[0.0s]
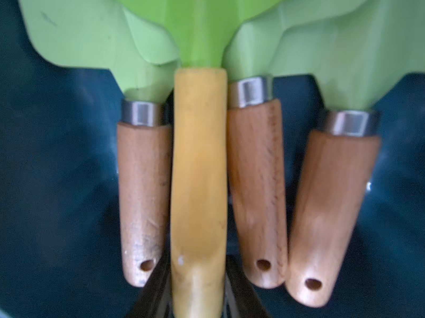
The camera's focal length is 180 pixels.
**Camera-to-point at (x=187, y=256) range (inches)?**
2.5 in

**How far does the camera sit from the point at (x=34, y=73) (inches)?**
2.2 in

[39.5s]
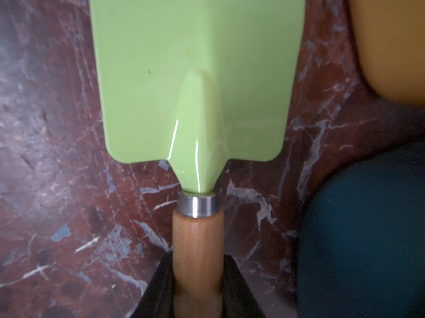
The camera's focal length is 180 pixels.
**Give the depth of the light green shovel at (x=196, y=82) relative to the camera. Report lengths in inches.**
2.6 in

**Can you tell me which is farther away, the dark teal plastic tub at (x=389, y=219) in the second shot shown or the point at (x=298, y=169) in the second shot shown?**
The point at (x=298, y=169) in the second shot shown

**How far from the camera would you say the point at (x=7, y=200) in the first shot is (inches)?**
2.0 in

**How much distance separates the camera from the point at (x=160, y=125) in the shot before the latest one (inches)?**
2.6 in

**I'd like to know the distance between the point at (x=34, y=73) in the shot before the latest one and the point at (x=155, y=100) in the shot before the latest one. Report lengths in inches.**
1.6 in

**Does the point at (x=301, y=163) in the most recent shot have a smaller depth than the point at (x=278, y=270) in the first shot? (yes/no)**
No

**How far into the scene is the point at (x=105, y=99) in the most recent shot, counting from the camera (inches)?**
2.3 in

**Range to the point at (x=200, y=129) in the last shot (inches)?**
2.6 in

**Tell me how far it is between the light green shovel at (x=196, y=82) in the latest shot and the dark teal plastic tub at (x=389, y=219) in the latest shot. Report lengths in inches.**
3.6 in

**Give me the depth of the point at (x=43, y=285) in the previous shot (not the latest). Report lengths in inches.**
2.5 in

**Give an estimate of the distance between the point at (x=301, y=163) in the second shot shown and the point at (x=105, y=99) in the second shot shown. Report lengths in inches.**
4.0 in

